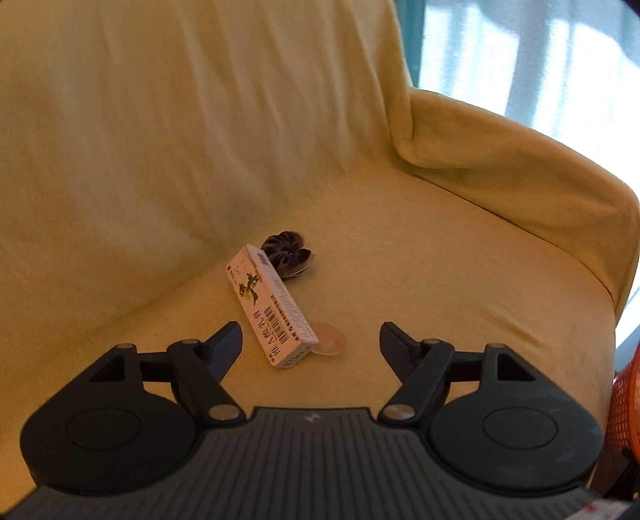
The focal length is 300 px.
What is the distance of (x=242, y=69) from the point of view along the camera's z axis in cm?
25.0

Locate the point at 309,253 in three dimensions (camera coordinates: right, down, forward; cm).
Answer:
(-0.6, -0.7, 33.3)

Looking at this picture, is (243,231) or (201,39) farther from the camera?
(243,231)

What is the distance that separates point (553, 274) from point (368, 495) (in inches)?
18.64

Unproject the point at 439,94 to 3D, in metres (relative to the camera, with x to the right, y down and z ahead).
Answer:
(0.231, -0.303, 0.452)

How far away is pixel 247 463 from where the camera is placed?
46 millimetres

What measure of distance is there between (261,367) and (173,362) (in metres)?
0.193

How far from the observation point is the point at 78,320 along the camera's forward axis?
22.6 centimetres

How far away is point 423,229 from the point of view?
1.369 ft

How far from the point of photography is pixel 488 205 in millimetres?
461

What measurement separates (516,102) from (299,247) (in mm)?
512

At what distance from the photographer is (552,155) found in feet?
1.104

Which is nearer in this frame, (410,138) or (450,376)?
(450,376)

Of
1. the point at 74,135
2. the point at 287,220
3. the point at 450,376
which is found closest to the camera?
the point at 450,376

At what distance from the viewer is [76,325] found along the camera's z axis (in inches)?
8.93

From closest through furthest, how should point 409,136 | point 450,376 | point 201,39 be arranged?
point 450,376 → point 201,39 → point 409,136

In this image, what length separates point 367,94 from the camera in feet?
1.377

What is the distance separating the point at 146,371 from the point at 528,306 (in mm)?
401

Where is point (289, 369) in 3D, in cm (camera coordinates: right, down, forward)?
(-2.4, 10.3, 26.1)

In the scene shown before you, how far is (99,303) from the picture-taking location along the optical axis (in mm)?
241

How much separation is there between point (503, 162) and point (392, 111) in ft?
0.712

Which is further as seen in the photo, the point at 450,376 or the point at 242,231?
the point at 242,231

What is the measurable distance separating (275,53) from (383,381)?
35.6 cm
